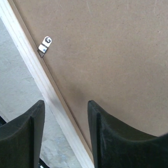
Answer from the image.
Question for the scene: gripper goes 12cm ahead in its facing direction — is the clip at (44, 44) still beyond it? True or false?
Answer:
false
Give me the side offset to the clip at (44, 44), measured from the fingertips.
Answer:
It comes to 2.0cm to the left.
